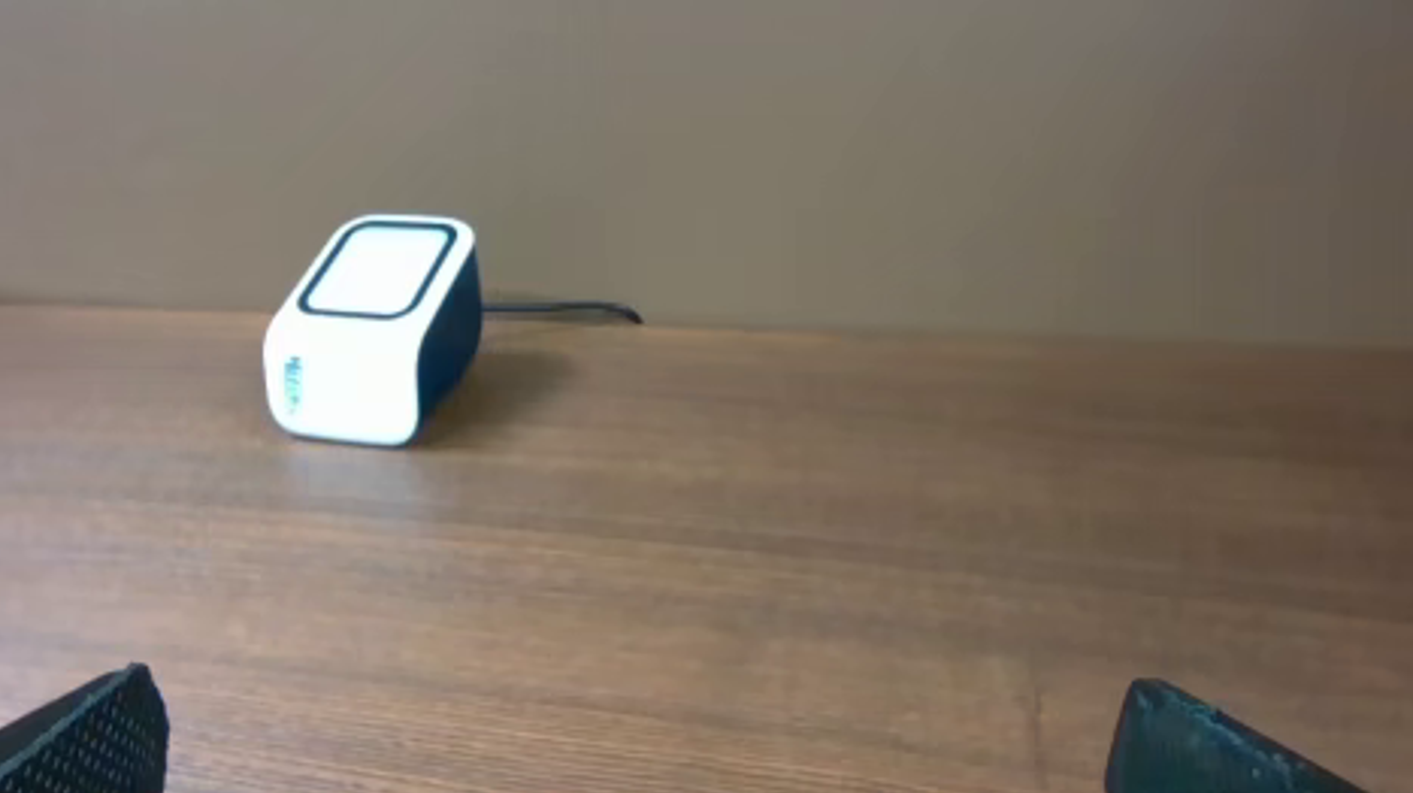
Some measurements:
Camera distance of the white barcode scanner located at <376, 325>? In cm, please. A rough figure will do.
50
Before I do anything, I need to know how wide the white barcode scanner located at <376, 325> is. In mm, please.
112
